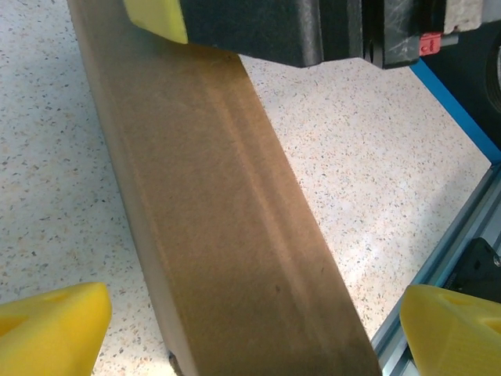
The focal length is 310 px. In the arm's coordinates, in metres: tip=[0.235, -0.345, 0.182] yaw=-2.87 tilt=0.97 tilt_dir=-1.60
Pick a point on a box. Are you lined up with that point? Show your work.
Box: pixel (227, 219)
Where the gripper would land, going straight down: (247, 301)
Error right in the picture ≈ -0.008 m
Error up in the picture ≈ 0.027 m
Picture right, in the arm's axes = (cos(yaw), sin(yaw)) = (cos(-2.87), sin(-2.87)) = (-0.963, -0.268)
Picture up, in the arm's axes = (-sin(yaw), cos(yaw)) = (0.268, -0.963)
Move = error right * picture right + error up * picture up = -0.008 * (-0.963, -0.268) + 0.027 * (0.268, -0.963) = (0.015, -0.024) m
New position = tip + move = (0.235, -0.345) + (0.015, -0.024) = (0.250, -0.369) m
Distance to move = sqrt(0.015^2 + (-0.024)^2) = 0.028 m
Lined up (within 0.02 m)? 0.028 >= 0.02, so no
